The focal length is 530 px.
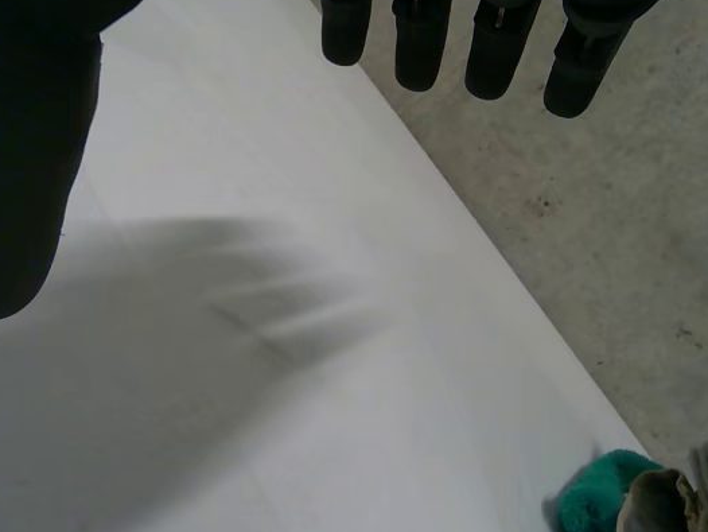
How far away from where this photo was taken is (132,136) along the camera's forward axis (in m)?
0.23

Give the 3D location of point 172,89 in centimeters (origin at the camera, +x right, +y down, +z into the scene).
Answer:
(-10.0, -9.7, 28.9)

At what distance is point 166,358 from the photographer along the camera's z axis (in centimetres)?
17.1

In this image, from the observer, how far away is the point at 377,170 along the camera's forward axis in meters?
0.48

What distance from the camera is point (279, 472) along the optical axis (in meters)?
0.18

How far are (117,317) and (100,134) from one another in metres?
0.09

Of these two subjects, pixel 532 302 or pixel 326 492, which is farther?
pixel 532 302

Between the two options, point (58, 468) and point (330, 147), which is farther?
point (330, 147)

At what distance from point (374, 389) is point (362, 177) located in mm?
227

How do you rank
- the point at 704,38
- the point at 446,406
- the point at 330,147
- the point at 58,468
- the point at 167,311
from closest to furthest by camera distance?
the point at 58,468
the point at 167,311
the point at 446,406
the point at 330,147
the point at 704,38

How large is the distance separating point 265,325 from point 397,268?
0.17 meters

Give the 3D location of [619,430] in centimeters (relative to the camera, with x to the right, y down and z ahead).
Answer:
(28.3, 17.5, 57.6)

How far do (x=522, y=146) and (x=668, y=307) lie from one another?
24.1 centimetres

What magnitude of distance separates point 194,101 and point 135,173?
9.8 cm

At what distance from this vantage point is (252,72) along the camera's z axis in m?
0.40

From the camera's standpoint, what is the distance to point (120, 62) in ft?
0.87

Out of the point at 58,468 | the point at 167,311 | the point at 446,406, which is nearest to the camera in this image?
the point at 58,468

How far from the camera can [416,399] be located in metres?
0.28

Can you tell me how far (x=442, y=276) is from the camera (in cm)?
43.6

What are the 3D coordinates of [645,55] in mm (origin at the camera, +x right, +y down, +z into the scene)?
(309, -223, 584)

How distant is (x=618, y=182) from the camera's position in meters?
0.61

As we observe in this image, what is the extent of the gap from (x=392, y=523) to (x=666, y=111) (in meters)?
0.56

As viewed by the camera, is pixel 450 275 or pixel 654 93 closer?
pixel 450 275
